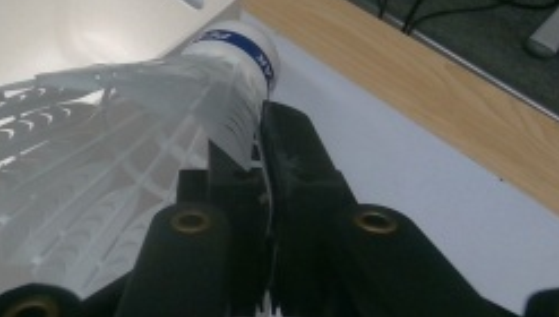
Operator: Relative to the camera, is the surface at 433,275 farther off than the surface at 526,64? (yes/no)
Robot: No
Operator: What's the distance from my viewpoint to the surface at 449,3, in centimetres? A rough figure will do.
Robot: About 143 centimeters from the camera.
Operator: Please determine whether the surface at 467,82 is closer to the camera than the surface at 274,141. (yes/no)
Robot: No
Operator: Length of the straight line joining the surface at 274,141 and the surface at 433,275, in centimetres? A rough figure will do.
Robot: roughly 4 centimeters
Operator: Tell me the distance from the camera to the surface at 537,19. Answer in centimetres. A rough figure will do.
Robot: It's 142 centimeters away.
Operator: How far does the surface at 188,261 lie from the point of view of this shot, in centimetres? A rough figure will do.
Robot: Around 7 centimeters.
